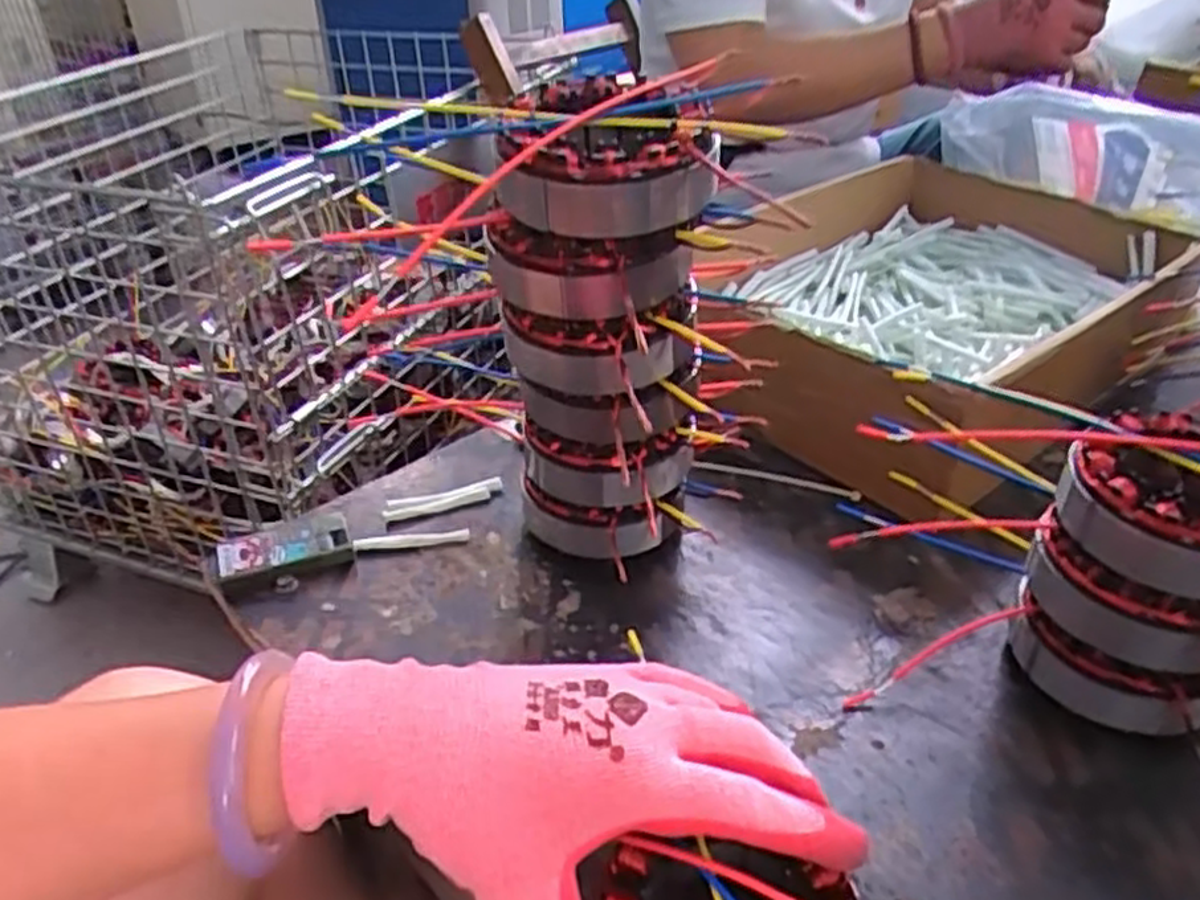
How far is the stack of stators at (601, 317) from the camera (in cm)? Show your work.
Opposite edges: (598, 124), (576, 557)
Real size ≈ 19.7 cm
Size in pixels = √((598 − 576)² + (557 − 124)²) = 434 px
Focal length ≈ 910 px
Depth = focal length × real size ÷ size in pixels = 910 × 19.7 ÷ 434 = 41.3 cm
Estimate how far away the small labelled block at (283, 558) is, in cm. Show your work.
Opposite edges: (212, 577), (349, 532)
Real size ≈ 7.6 cm
Size in pixels = √((349 − 212)² + (577 − 532)²) = 144 px
Depth = focal length × real size ÷ size in pixels = 910 × 7.6 ÷ 144 = 48.0 cm
